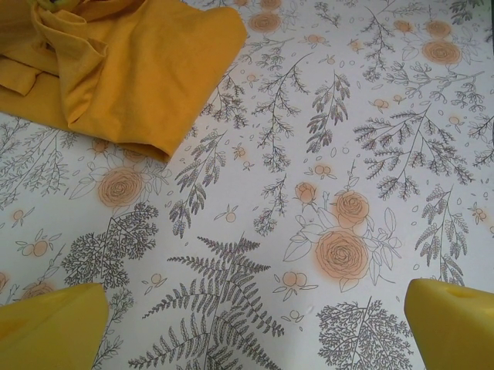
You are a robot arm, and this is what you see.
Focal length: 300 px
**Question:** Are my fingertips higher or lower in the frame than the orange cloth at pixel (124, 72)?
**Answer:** The fingertips are lower in the frame.

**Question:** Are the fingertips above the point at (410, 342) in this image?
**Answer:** Yes.

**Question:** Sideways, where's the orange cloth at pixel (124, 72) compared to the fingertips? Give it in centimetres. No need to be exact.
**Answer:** It comes to 13 cm left.

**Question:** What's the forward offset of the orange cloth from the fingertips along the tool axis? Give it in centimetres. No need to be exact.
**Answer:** Close to 24 cm.

